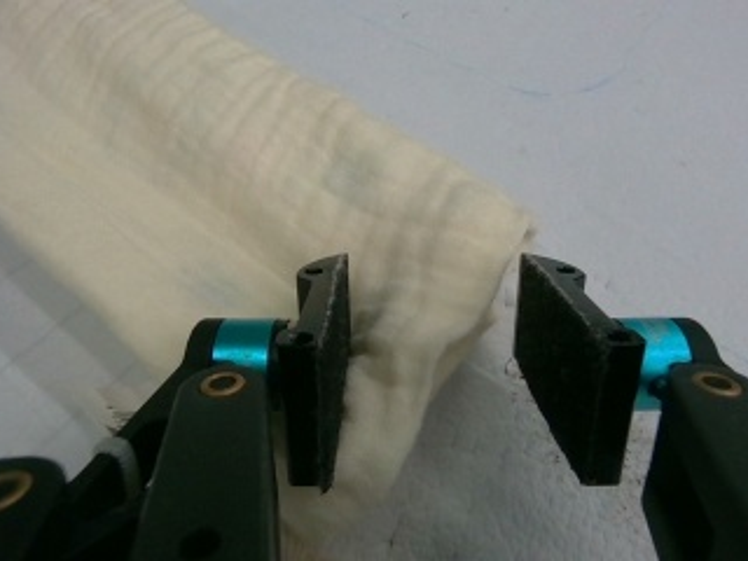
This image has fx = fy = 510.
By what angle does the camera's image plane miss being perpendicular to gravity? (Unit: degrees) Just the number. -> 32
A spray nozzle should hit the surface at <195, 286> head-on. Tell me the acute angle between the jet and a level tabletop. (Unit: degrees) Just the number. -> 89
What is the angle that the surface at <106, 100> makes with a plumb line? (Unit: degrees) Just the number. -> 65
